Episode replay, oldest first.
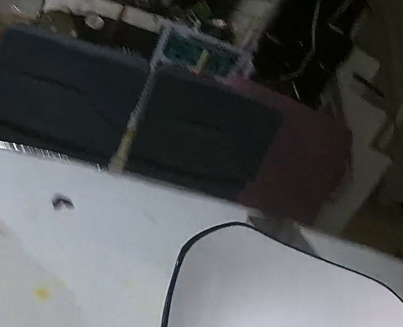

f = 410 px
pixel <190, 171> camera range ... 3.8 ft
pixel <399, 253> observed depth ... 9.4 ft
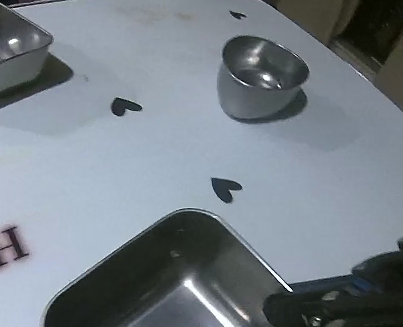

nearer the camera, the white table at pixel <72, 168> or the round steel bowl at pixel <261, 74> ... the white table
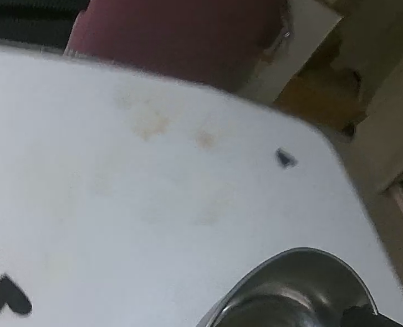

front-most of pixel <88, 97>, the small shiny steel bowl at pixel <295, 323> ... the small shiny steel bowl at pixel <295, 323>
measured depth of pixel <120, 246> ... 0.8 ft
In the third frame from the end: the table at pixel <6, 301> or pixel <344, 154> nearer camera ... the table at pixel <6, 301>
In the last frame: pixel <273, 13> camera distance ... 6.0 ft
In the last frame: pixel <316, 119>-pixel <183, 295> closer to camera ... pixel <183, 295>
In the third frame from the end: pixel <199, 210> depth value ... 2.1 ft
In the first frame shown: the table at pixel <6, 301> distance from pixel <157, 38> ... 6.1 ft
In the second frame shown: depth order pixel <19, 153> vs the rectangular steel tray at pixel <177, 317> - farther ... pixel <19, 153>
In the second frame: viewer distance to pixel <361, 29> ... 8.0 ft
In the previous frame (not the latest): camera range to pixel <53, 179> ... 0.9 ft
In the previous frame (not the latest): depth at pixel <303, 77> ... 1.3 ft
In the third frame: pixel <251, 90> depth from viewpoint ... 7.6 ft
